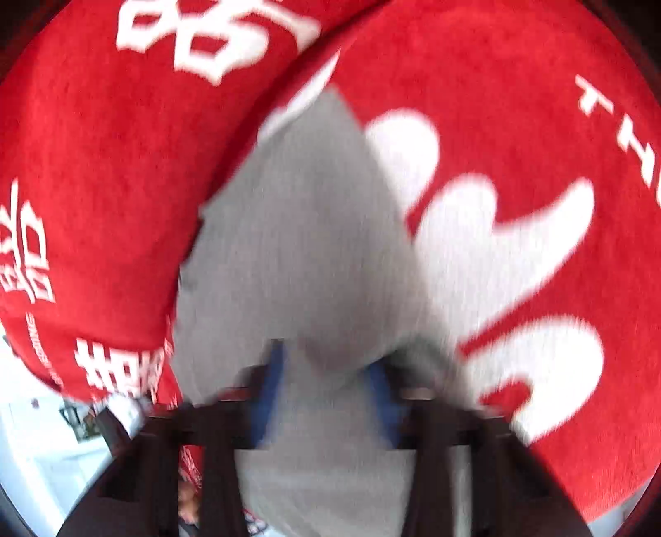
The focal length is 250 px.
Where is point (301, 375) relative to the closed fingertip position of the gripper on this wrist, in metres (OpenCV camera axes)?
(-0.017, 0.027, 0.034)

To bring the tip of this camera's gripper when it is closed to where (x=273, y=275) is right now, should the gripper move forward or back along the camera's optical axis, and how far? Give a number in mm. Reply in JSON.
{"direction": "forward", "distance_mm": 53}

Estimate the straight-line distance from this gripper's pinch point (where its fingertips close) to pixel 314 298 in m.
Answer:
0.039

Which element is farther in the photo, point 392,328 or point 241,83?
point 241,83

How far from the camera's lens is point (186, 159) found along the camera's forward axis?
0.642ft

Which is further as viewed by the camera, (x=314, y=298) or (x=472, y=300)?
(x=314, y=298)

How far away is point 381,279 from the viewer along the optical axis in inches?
4.98

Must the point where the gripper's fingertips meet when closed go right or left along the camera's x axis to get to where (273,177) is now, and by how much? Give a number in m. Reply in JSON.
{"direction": "left", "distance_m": 0.040}

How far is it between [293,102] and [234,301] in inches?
7.24

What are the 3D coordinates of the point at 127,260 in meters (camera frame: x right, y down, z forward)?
(-0.260, -0.028, 0.261)

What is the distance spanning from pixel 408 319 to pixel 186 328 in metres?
0.322

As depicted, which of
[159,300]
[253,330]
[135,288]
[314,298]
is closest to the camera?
[314,298]

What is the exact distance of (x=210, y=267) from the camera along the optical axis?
258 millimetres

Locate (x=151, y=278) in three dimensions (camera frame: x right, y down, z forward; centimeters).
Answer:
(-26.2, -0.5, 32.2)

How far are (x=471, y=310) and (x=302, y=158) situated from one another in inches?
5.45

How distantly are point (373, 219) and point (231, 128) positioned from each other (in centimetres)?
18.0

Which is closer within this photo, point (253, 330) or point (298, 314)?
point (298, 314)

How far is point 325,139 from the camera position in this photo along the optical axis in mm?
146

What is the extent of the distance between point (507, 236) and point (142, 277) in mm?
411

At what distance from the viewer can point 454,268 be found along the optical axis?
0.105 m

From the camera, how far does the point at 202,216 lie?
0.907 ft

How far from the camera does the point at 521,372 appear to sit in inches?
3.26

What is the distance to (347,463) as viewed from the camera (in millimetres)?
135

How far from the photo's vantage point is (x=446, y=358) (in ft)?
0.348

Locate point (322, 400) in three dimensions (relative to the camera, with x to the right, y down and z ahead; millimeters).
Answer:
(-1, 75, 149)

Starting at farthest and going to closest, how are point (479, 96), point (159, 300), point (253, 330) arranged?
point (159, 300), point (253, 330), point (479, 96)

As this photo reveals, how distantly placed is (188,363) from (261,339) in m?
0.221
